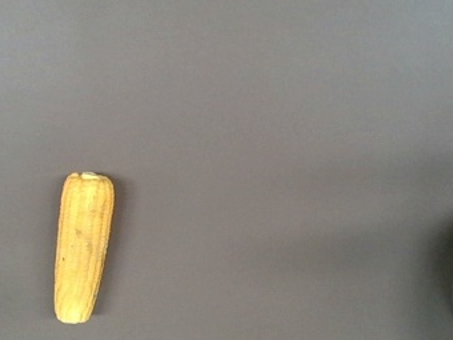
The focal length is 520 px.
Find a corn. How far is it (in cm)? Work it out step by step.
Position in the image: (87, 191)
Endpoints: (74, 323), (90, 172)
Size in the image = √((90 − 74)² + (323 − 172)²) = 152 px
True size ≈ 15.5 cm
Depth = focal length × true size ÷ size in the image = 520 × 15.5 ÷ 152 = 53.0 cm
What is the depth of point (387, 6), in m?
0.49
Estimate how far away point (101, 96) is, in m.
0.52
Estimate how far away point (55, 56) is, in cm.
50.9
